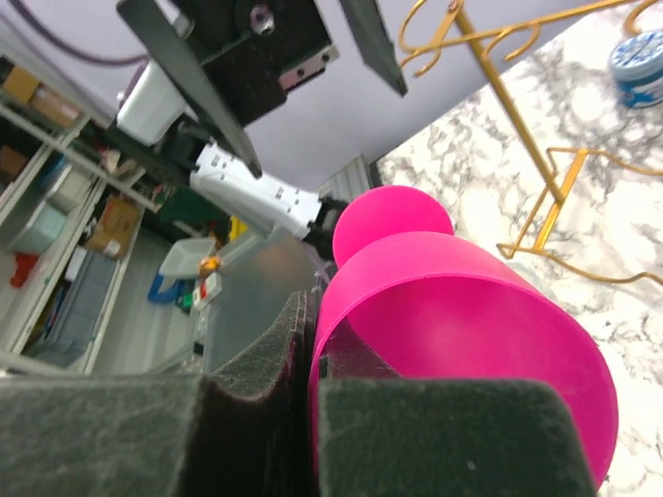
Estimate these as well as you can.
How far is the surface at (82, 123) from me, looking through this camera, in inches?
roughly 84.3 inches

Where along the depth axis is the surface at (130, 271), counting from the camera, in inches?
roughly 113.3 inches

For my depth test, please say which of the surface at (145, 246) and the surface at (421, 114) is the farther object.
the surface at (145, 246)

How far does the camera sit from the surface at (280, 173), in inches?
roughly 37.0 inches

